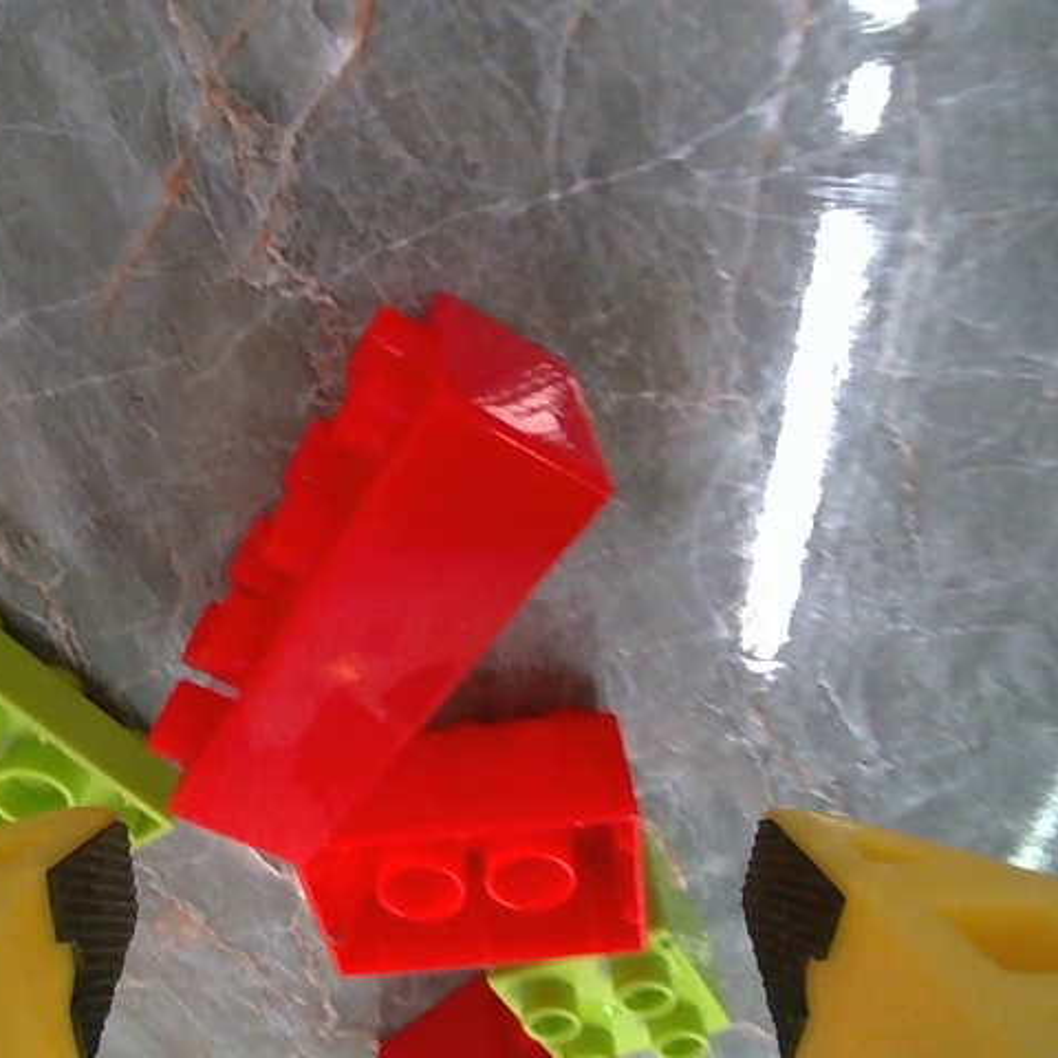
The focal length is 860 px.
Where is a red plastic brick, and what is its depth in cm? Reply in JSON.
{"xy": [452, 479], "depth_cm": 7.7}
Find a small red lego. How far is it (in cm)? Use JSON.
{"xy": [466, 1026], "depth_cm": 16.7}
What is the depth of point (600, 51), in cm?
8.7
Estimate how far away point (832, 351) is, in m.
0.103
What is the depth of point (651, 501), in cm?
11.5
